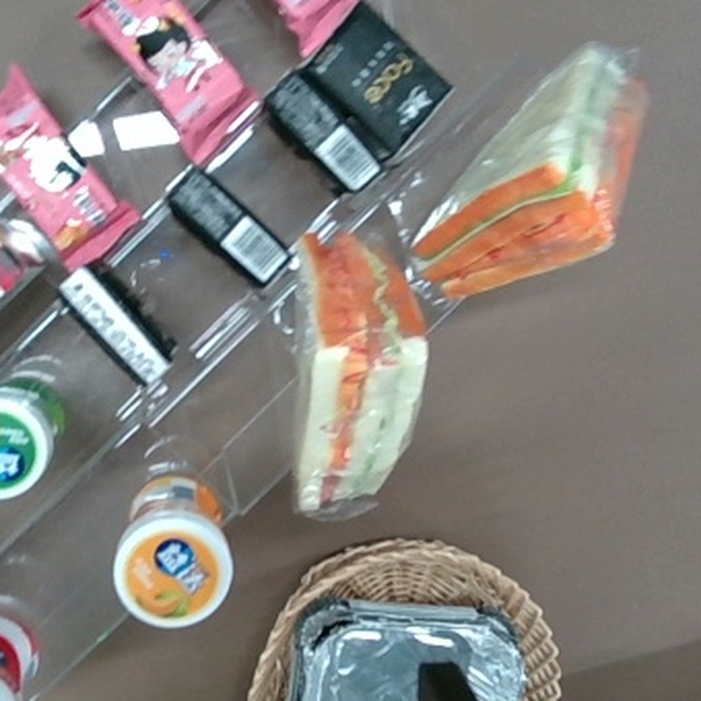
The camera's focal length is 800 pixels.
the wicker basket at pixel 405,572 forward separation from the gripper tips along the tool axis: 406 millimeters
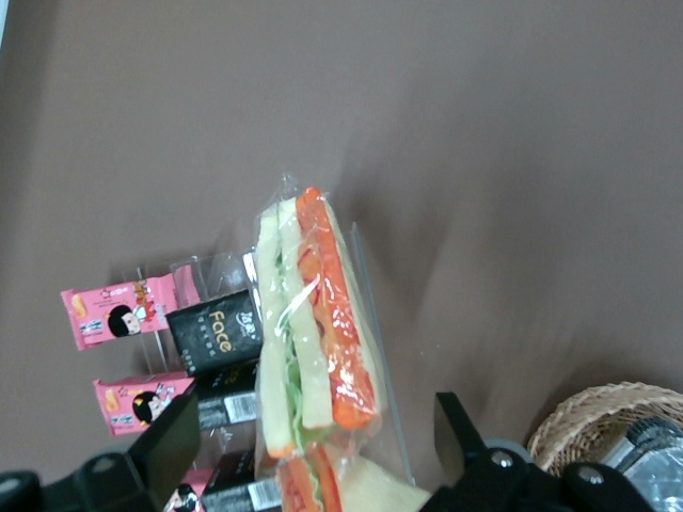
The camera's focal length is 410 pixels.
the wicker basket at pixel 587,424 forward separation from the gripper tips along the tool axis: 195 millimeters
